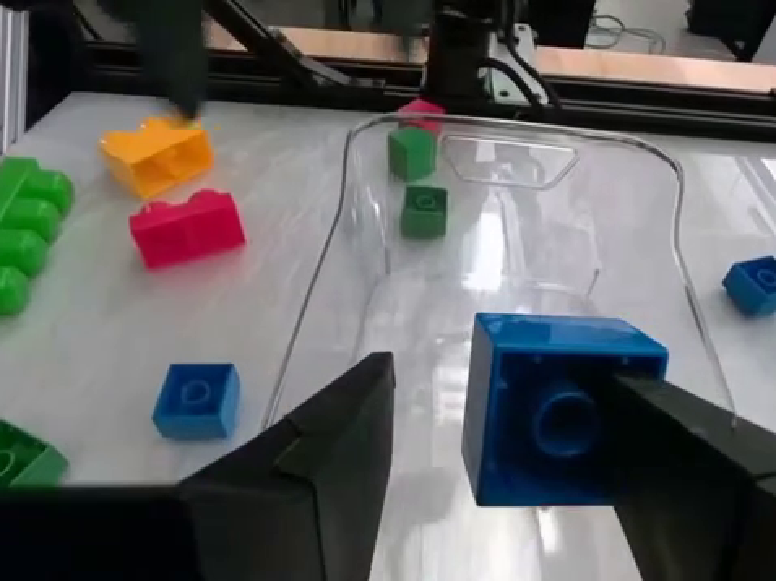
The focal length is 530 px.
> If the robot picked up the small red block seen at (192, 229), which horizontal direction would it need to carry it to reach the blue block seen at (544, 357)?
right
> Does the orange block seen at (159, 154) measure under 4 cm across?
no
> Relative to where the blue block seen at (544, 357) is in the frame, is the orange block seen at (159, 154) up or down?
up
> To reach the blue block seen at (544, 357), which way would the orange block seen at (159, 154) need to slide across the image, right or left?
right
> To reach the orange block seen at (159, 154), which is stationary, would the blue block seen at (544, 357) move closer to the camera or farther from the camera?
farther
